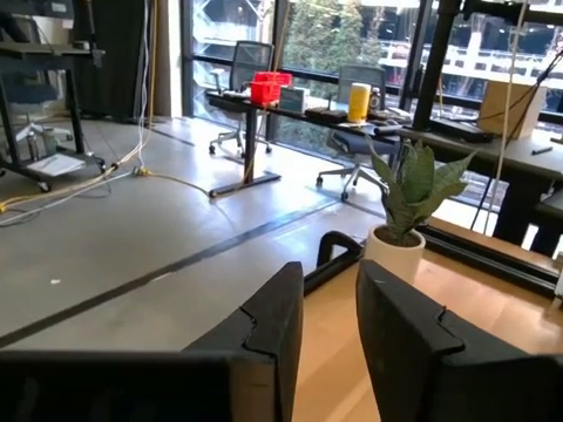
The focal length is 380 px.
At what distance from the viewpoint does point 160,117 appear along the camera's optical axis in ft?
15.825

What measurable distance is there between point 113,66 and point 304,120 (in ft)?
9.573

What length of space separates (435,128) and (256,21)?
3.531 m

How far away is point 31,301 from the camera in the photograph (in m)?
1.731

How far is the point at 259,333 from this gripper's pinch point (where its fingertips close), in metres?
0.048

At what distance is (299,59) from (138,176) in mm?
1916

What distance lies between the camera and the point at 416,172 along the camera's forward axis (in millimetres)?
568

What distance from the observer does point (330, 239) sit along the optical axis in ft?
2.317

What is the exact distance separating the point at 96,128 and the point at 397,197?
4.305 meters

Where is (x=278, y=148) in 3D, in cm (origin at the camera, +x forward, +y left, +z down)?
(398.2, 2.6, -65.5)

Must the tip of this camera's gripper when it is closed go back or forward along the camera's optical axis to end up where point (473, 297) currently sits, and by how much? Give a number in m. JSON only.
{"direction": "forward", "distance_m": 0.511}

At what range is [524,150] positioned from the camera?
3.240 feet

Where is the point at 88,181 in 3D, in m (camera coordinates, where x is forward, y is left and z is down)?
(2.955, 1.474, -0.229)

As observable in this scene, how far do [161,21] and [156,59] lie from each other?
1.328 feet

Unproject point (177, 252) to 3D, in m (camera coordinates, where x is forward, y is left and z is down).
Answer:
(2.200, 0.593, 0.239)

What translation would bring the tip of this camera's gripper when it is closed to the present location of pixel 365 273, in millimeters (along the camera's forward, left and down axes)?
(-15, -6, -4)

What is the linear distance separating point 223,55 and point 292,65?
98.6 centimetres

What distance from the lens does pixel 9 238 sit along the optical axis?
7.154 ft

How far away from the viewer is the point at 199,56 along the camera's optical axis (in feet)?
14.798

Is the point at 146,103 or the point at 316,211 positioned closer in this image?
the point at 316,211

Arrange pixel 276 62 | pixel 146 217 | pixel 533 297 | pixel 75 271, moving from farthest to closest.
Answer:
pixel 276 62 → pixel 146 217 → pixel 75 271 → pixel 533 297

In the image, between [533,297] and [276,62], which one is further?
[276,62]

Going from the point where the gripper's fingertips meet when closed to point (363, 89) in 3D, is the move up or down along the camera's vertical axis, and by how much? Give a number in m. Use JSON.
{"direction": "up", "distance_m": 0.716}

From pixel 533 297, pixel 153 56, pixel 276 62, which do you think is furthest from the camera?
pixel 153 56

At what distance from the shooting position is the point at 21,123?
305.3 centimetres

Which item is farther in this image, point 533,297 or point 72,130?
point 72,130

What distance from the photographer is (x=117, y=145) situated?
12.146 ft
